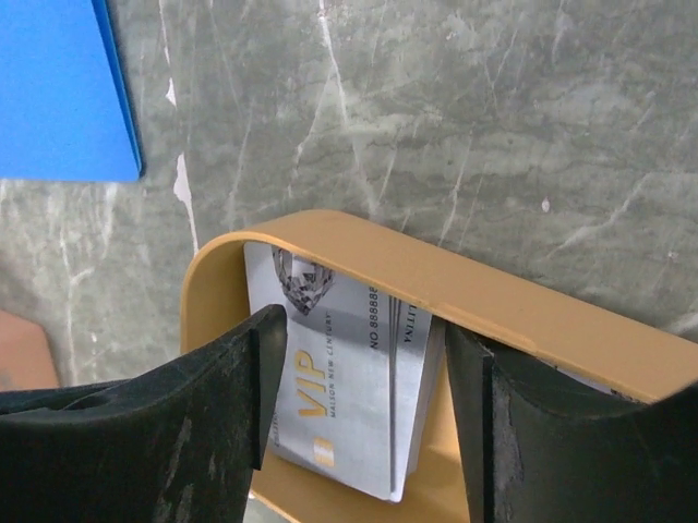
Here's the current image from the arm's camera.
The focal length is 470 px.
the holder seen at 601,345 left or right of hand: right
